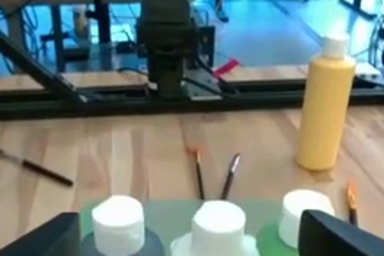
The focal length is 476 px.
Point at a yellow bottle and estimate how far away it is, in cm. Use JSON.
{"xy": [322, 108], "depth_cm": 54.1}
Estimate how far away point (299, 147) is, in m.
0.588
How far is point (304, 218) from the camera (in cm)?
10.7
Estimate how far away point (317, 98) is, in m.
0.539
